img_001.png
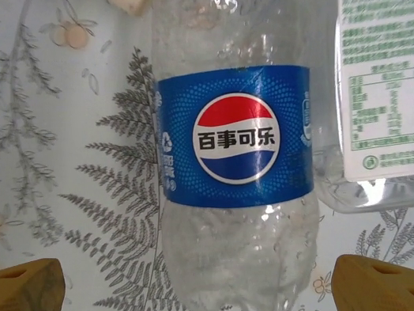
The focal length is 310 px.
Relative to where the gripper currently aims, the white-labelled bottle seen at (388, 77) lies 63 mm right and 51 mm up.
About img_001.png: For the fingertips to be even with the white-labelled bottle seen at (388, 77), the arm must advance 35 mm.
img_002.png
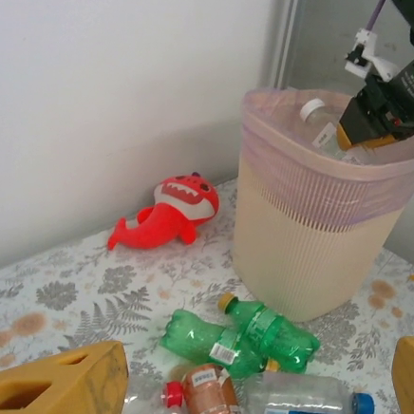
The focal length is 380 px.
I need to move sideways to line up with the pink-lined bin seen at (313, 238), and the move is 75 mm right.
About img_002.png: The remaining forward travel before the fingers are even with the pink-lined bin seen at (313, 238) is 368 mm.
